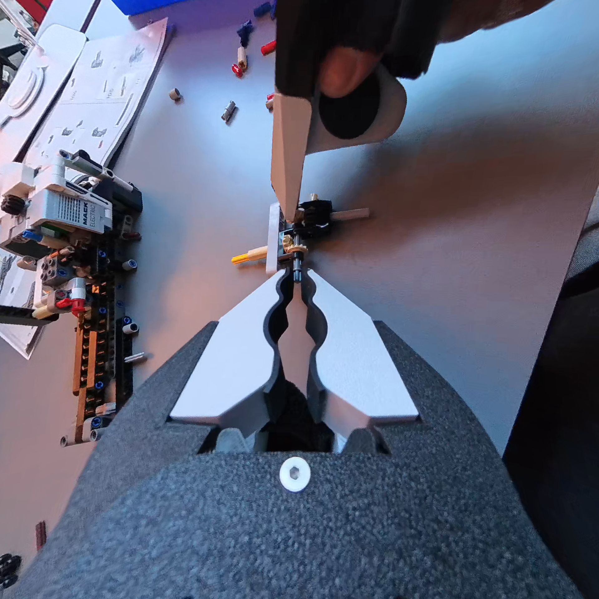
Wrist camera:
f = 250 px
Work out whether the spot at (39, 106) or the spot at (535, 433) is the more distant one.
=> spot at (39, 106)
Compared with the spot at (65, 491), is the spot at (309, 378) closer to the camera? Answer yes or no.
=> yes
Give me the depth of the spot at (333, 194). Measure in inches.
=> 6.4
